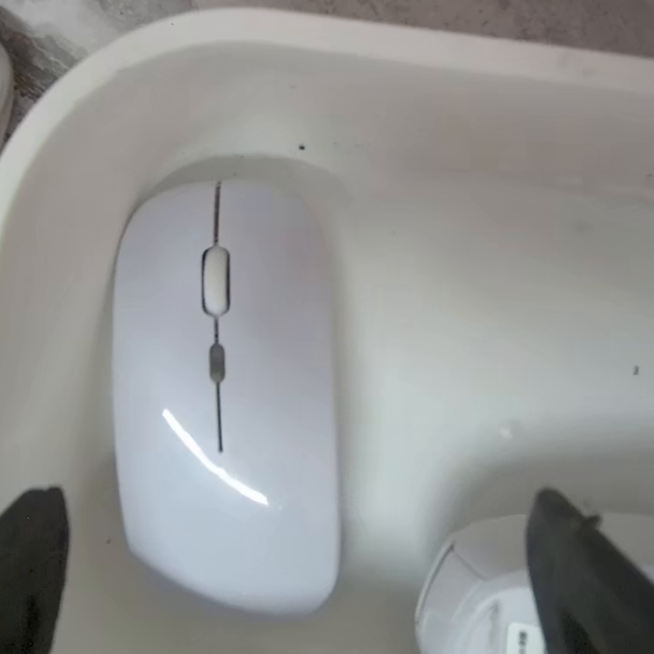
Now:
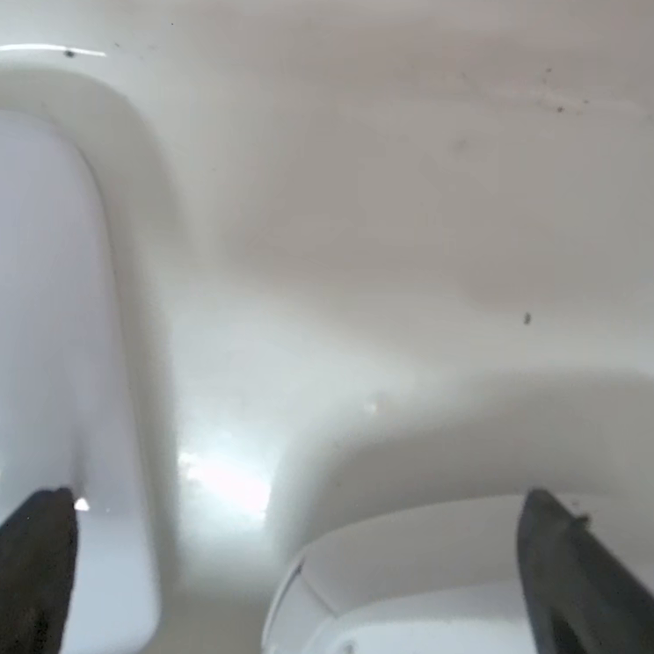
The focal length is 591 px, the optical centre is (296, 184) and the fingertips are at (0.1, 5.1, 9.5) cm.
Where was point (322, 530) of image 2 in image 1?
[466, 523]
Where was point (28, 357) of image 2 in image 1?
[278, 345]
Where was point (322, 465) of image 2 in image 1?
[463, 477]
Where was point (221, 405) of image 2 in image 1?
[393, 418]
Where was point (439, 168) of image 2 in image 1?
[563, 245]
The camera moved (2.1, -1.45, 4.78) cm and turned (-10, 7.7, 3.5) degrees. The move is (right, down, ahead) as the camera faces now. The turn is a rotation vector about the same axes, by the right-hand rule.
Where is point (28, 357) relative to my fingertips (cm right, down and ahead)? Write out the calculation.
In image 1: (278, 345)
Lens distortion: small
Without the rotation = (278, 345) rotated by (10, -7.7, -3.5) degrees = (206, 243)
Disparity in x = 206 - 28 = 178 px
Pixels from centre = 206 - 296 = -90 px
Depth = (focal length * move right - pixels from centre * move ahead) / disparity = (591 * 2.1 - (-90) * 4.78) / 178 = (1241.1 - (-430.2)) / 178 = 1671.3 / 178 = 9.4 cm
Right of the camera: about -4.2 cm
Down from the camera: about 2.6 cm
From the fingertips = (right, down, depth) - fingertips = (-4.2, 2.6, 9.4) - (0.1, 5.1, 9.5) = (-4.3, -2.5, -0.1) cm
Between the fingers? no
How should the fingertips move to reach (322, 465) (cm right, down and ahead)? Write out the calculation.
In image 1: (463, 477)
Lens distortion: small
Without the rotation = (463, 477) rotated by (10, -7.7, -3.5) degrees = (385, 344)
Disparity in y = 344 - 465 = -121 px
Pixels from centre = 344 - 184 = 160 px
Depth = (focal length * move down - pixels from centre * move ahead) / disparity = (591 * (-1.45) - 160 * 4.78) / (-121) = (-856.95 - 764.8) / (-121) = -1621.75 / (-121) = 13.4 cm
Right of the camera: about 0.6 cm
Down from the camera: about 6.0 cm
From the fingertips = (right, down, depth) - fingertips = (0.6, 6.0, 13.4) - (0.1, 5.1, 9.5) = (0.5, 0.9, 3.9) cm
Between the fingers? no
